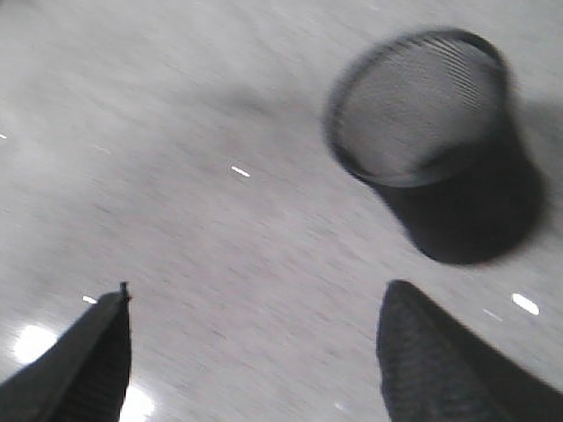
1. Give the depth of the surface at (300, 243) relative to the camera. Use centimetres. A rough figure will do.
Approx. 39 centimetres
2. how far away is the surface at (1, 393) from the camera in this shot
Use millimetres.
Approx. 78 millimetres
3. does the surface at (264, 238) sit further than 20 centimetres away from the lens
Yes
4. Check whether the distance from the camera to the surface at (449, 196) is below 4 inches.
No
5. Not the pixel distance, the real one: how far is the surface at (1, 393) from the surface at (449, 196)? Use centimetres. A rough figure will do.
Approx. 22 centimetres
